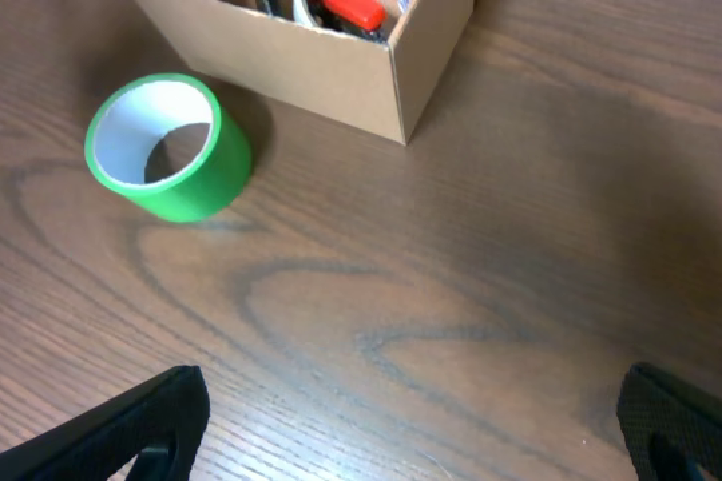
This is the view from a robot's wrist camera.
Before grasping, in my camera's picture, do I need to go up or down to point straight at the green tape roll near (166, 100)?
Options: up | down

up

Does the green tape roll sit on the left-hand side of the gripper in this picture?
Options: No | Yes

Yes

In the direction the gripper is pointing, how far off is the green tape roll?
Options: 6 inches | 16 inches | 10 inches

10 inches

